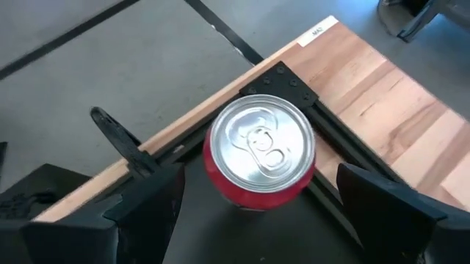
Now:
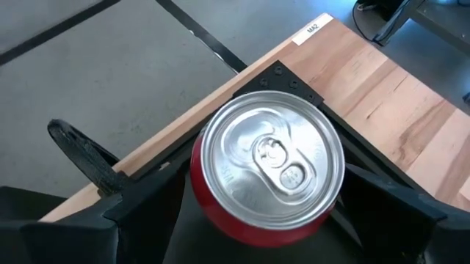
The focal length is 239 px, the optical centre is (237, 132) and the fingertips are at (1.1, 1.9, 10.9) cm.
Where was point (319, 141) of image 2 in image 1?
[299, 134]
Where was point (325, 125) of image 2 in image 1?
[304, 123]
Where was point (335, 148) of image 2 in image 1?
[310, 139]
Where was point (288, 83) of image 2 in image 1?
[289, 82]
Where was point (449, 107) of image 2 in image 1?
[440, 107]
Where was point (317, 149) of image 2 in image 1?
[296, 139]
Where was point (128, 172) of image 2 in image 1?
[150, 151]
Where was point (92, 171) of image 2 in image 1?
[124, 148]
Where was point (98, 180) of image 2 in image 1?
[127, 156]
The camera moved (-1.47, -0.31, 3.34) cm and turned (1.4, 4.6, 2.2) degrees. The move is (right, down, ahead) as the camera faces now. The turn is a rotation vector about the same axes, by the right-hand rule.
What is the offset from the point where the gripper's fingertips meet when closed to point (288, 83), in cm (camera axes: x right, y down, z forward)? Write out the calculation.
In image 1: (289, 82)
Lens distortion: small
Without the rotation = (289, 82) rotated by (-1.4, -4.6, -2.2) degrees = (267, 87)
Disparity in x = 267 - 288 = -21 px
Pixels from centre = 267 - 237 = 30 px
Depth = (focal length * move right - pixels from centre * move ahead) / disparity = (239 * (-1.47) - 30 * 3.34) / (-21) = (-351.33 - 100.2) / (-21) = -451.53 / (-21) = 21.5 cm
Right of the camera = (x - centre x) * depth / focal length = (288 - 237) * 21.5 / 239 = 4.6 cm
Down from the camera = (y - centre y) * depth / focal length = (83 - 132) * 21.5 / 239 = -4.4 cm
From the fingertips = (right, down, depth) - fingertips = (4.6, -4.4, 21.5) - (1.1, 1.9, 10.9) = (3.5, -6.3, 10.6) cm
Between the fingers? no
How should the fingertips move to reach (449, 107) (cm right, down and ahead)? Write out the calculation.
In image 1: (440, 107)
Lens distortion: small
Without the rotation = (440, 107) rotated by (-1.4, -4.6, -2.2) degrees = (408, 107)
Disparity in x = 408 - 449 = -41 px
Pixels from centre = 408 - 237 = 171 px
Depth = (focal length * move right - pixels from centre * move ahead) / disparity = (239 * (-1.47) - 171 * 3.34) / (-41) = (-351.33 - 571.14) / (-41) = -922.47 / (-41) = 22.5 cm
Right of the camera: about 20.2 cm
Down from the camera: about -2.4 cm
From the fingertips = (right, down, depth) - fingertips = (20.2, -2.4, 22.5) - (1.1, 1.9, 10.9) = (19.1, -4.3, 11.6) cm
Between the fingers? no
